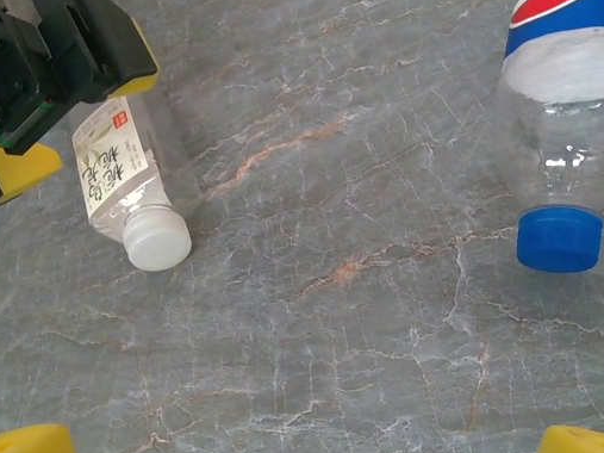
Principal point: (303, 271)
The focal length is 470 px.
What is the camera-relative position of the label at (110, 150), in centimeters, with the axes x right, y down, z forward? (-12.9, -8.0, 30.8)
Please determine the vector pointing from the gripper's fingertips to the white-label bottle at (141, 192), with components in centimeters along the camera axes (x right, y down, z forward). (-10.2, -8.4, 19.6)
